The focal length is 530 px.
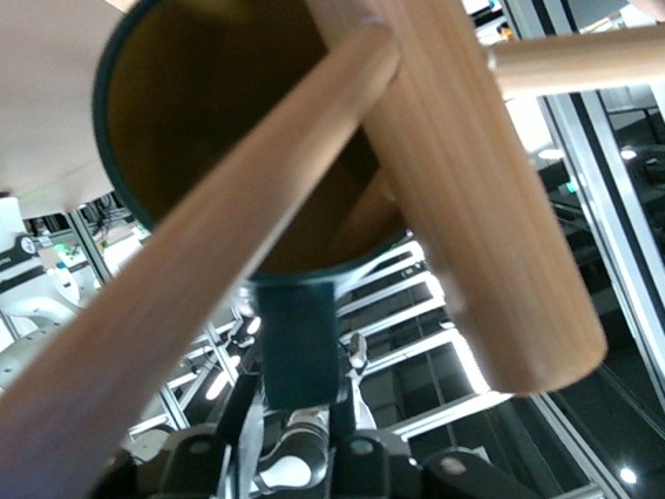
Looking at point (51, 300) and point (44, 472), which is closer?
point (44, 472)

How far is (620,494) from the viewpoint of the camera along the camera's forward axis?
1208mm

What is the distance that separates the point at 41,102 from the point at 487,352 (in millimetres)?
753

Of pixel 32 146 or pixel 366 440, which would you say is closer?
pixel 366 440

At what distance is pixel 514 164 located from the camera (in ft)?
0.264

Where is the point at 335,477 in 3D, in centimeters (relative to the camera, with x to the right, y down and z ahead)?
(0.1, 4.6, 10.9)

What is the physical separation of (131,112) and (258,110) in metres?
0.035

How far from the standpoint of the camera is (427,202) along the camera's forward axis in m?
0.085

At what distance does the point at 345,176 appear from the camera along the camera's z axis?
0.122 m

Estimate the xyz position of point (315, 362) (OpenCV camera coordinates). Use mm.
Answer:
(-4, 25, 121)

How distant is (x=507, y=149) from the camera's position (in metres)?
0.080

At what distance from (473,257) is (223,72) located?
8.2 centimetres

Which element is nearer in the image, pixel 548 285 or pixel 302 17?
pixel 548 285

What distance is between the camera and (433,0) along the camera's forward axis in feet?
0.249

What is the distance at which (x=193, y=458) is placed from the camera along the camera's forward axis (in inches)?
4.55

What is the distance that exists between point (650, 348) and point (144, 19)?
0.594m

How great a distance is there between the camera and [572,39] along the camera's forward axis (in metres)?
0.083

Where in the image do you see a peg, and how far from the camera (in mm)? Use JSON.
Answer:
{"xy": [161, 303], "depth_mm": 53}
